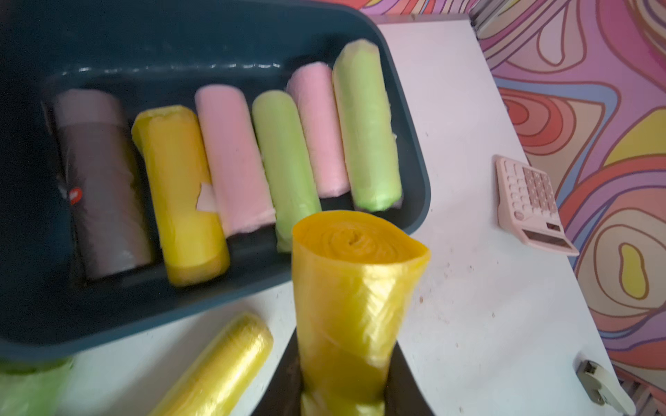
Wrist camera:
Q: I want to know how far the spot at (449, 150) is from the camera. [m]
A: 0.368 m.
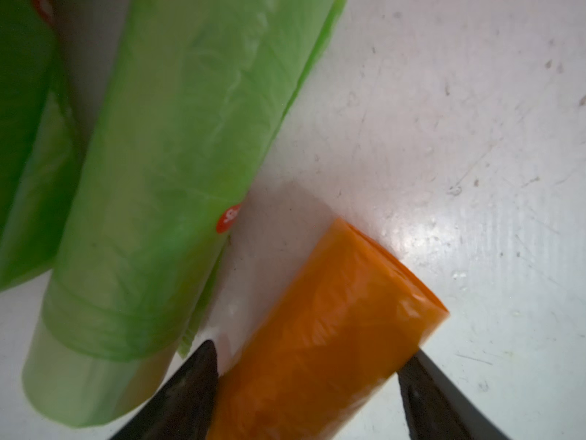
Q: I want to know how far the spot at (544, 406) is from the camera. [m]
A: 0.126 m.
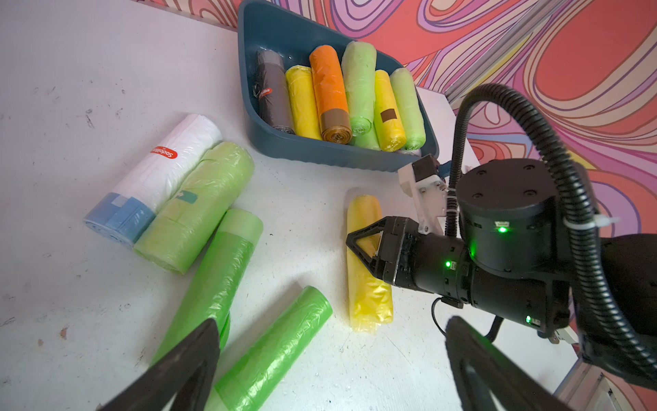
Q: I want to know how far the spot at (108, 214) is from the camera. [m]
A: 0.191 m.
